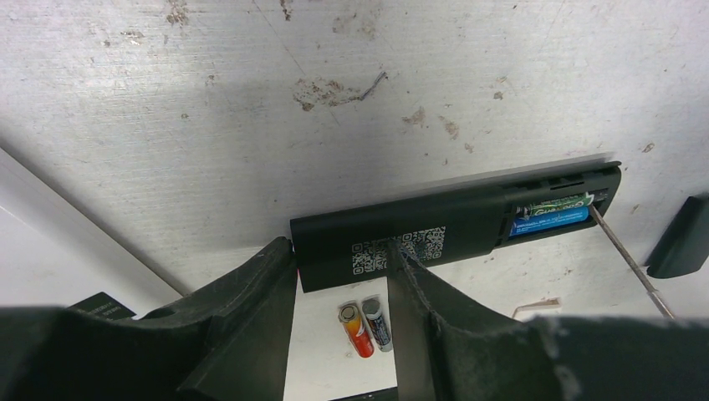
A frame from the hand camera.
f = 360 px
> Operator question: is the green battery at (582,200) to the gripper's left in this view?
no
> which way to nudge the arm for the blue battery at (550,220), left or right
right
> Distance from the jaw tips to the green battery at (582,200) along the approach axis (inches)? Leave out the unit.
1.0
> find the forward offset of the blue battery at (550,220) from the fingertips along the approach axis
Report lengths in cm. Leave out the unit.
2.0
